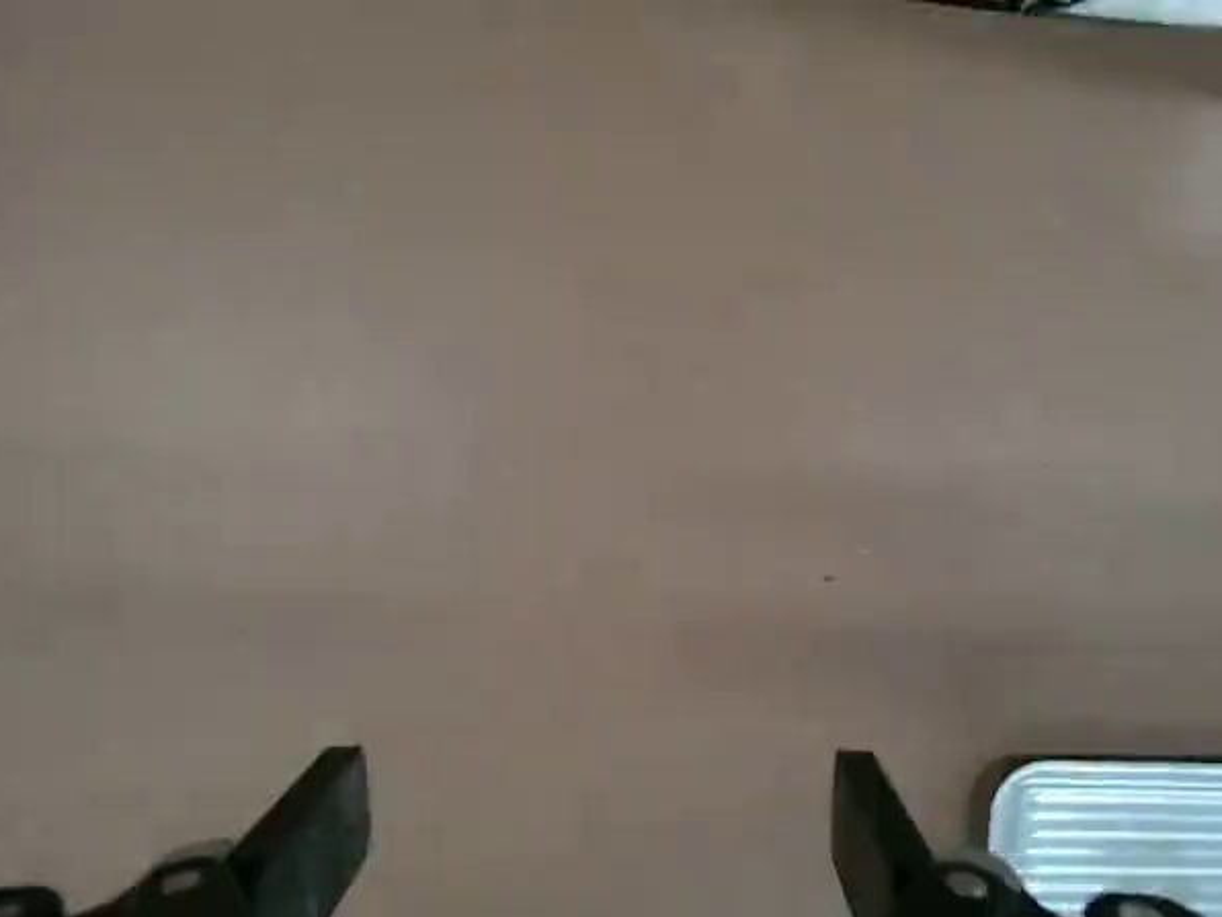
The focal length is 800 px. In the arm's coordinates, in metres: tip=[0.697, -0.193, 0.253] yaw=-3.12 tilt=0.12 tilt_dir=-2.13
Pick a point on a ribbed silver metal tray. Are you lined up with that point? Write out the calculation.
Ribbed silver metal tray: at (1202, 835)
Going straight down, the gripper lands at: (607, 589)
Offset right in the image ~ 0.322 m
Offset up in the image ~ -0.140 m
Image right, in the arm's axes = (cos(yaw), sin(yaw)) = (cos(-3.12), sin(-3.12)) = (-1.000, -0.022)
Image up, in the arm's axes = (-sin(yaw), cos(yaw)) = (0.022, -1.000)
Move = offset right * image right + offset up * image up = 0.322 * (-1.000, -0.022) + (-0.140) * (0.022, -1.000) = (-0.325, 0.133) m
Target = tip + move = (0.697, -0.193) + (-0.325, 0.133) = (0.372, -0.060) m
Length of the move = sqrt((-0.325)**2 + 0.133**2) = 0.351 m
Lined up (within 0.02 m)? 0.351 >= 0.02, so no
